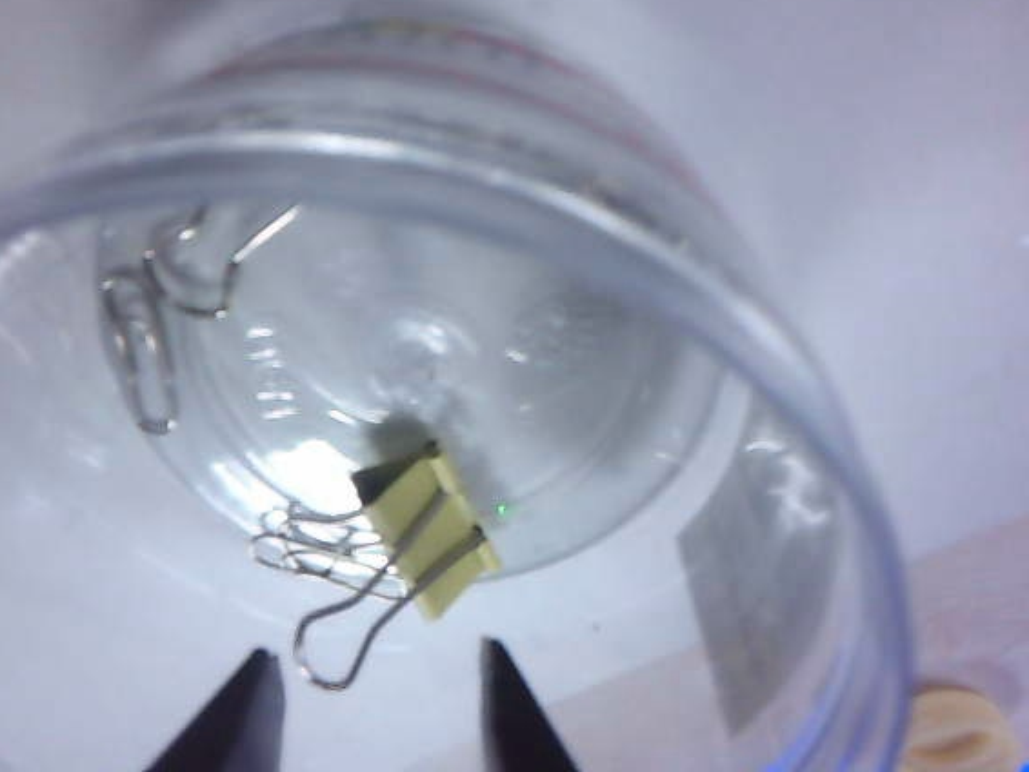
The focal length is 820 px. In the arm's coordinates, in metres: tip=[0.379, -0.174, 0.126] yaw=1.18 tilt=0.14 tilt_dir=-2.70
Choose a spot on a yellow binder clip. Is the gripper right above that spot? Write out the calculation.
Yellow binder clip: at (428, 529)
Spot straight below the gripper: (435, 463)
Gap right in the picture: about 0.000 m
Gap up in the picture: about -0.013 m
Picture right, in the arm's axes = (cos(yaw), sin(yaw)) = (cos(1.18), sin(1.18)) = (0.381, 0.925)
Picture up, in the arm's axes = (-sin(yaw), cos(yaw)) = (-0.925, 0.381)
Move = gap right * picture right + gap up * picture up = 0.000 * (0.381, 0.925) + (-0.013) * (-0.925, 0.381) = (0.012, -0.005) m
Target = tip + move = (0.379, -0.174) + (0.012, -0.005) = (0.391, -0.179) m
Length of the move = sqrt(0.012^2 + (-0.005)^2) = 0.013 m
Lined up (within 0.02 m)? 0.013 < 0.02, so yes
